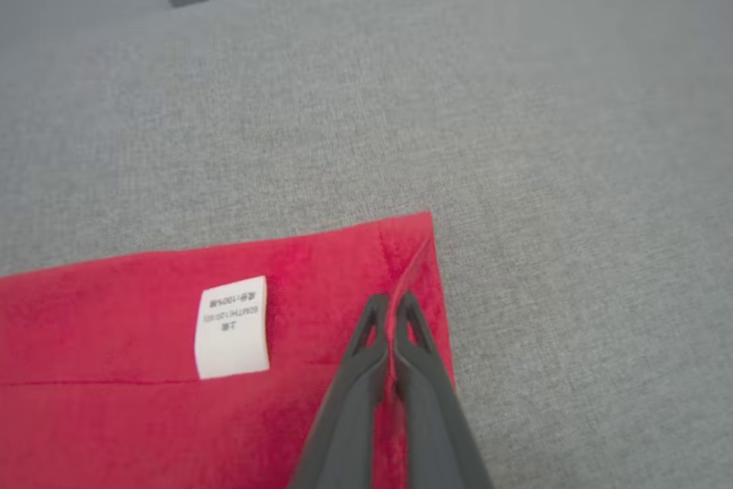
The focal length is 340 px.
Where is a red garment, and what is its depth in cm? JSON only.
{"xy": [83, 413], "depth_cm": 10.1}
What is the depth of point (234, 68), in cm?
16.1
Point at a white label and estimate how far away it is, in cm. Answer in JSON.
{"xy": [231, 329], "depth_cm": 10.7}
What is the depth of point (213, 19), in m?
0.176
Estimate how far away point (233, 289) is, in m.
0.114
